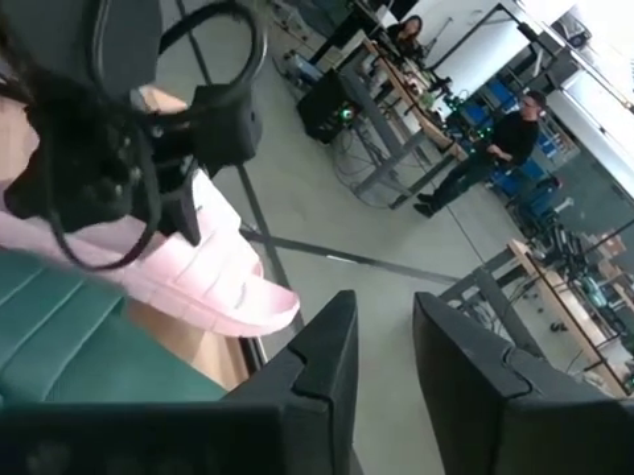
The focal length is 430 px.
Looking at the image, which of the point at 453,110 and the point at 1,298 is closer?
the point at 1,298

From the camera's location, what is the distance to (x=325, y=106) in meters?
3.649

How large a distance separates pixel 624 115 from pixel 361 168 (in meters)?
3.014

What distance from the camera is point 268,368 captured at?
0.068m

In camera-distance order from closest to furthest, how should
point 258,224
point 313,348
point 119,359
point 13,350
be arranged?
point 313,348 → point 13,350 → point 119,359 → point 258,224

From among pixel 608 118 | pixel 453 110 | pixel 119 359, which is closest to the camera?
pixel 119 359

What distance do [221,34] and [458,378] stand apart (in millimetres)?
4247

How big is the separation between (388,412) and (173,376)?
82.50 inches

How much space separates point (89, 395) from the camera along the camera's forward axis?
0.950 feet

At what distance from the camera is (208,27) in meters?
3.728

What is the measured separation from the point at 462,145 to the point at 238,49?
2155mm

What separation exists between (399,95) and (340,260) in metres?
1.588

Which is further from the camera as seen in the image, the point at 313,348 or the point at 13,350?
the point at 13,350

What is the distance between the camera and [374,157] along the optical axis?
12.226ft

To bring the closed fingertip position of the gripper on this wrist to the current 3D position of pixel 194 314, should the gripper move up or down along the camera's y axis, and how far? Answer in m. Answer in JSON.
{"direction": "down", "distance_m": 0.046}

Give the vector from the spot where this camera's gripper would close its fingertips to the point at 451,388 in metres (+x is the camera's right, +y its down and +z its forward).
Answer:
(0.005, 0.011, -0.029)

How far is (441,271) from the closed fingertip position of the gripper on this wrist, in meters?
3.910

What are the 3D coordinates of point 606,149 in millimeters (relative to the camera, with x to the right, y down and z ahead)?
(3135, -950, 4378)

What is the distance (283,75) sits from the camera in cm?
426.0

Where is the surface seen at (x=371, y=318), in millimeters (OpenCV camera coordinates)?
(342, 500, 2649)

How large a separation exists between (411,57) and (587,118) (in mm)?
2253

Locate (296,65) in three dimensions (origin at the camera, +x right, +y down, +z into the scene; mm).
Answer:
(-192, -1682, 4223)

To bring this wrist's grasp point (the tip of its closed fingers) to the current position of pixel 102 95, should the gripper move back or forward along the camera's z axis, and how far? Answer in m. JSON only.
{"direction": "forward", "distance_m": 0.103}

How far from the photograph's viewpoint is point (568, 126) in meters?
4.650

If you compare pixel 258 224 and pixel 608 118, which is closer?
pixel 258 224

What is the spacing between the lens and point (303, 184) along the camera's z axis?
122.38 inches

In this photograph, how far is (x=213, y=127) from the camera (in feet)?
0.967
